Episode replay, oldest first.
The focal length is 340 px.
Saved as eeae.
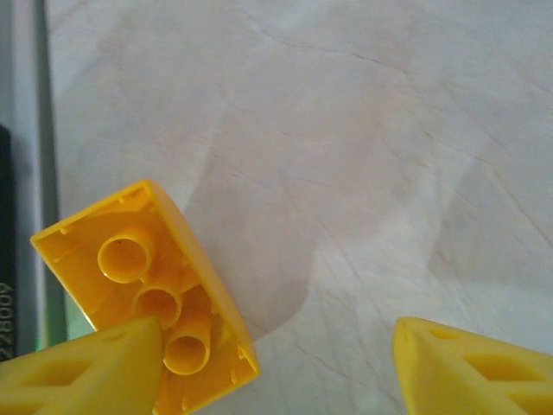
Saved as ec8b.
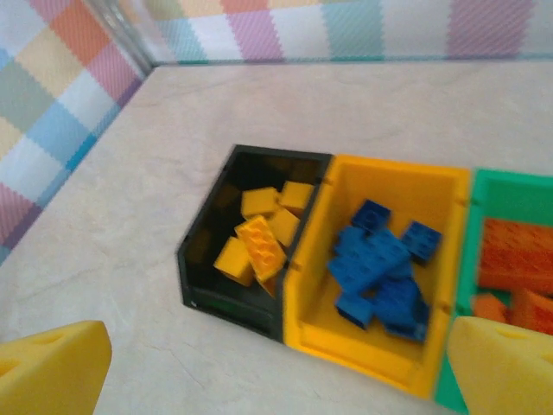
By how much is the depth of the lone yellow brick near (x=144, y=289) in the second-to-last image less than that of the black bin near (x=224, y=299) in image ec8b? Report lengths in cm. 24.0 centimetres.
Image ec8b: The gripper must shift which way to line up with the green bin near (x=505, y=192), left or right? Right.
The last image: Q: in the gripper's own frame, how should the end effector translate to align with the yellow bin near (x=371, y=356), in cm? 7.6 centimetres to the right, then 14.8 centimetres down.
